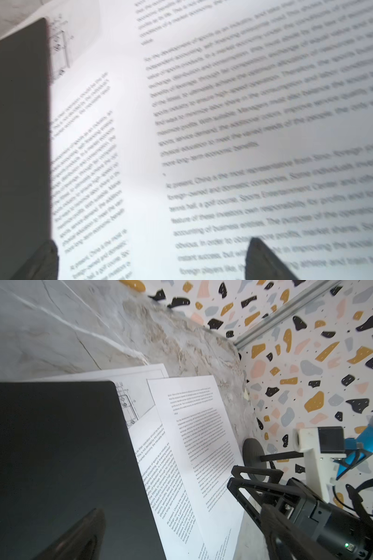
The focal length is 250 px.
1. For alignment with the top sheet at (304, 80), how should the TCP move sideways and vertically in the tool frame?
3.3 inches to the right, 1.5 inches up
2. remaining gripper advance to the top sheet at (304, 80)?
About 2.6 inches
